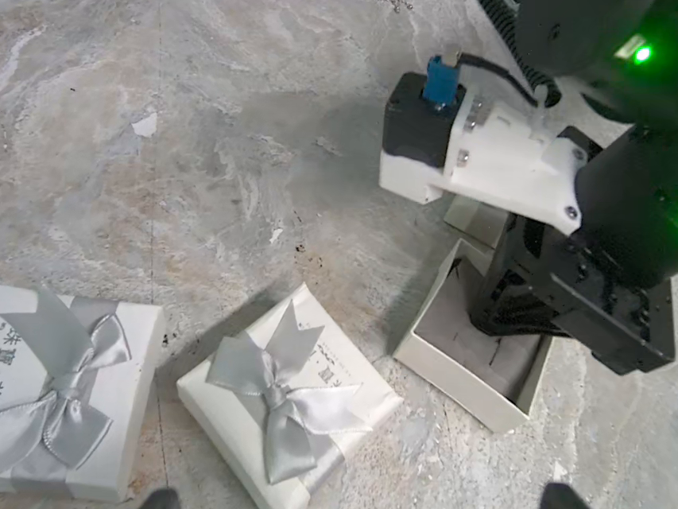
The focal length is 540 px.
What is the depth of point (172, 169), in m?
0.335
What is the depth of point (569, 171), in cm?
22.8
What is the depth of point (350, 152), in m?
0.379
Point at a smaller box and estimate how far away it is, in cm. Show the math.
Position in the image: (483, 370)
Edge pixels: (428, 294), (541, 378)
Size in the image = sqrt((541 - 428)^2 + (378 - 294)^2) = 141 px
True size: about 7.4 cm
Depth = focal length * true size / size in the image = 540 * 7.4 / 141 = 28.3 cm
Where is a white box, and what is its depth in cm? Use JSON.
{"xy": [1, 379], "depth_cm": 21.7}
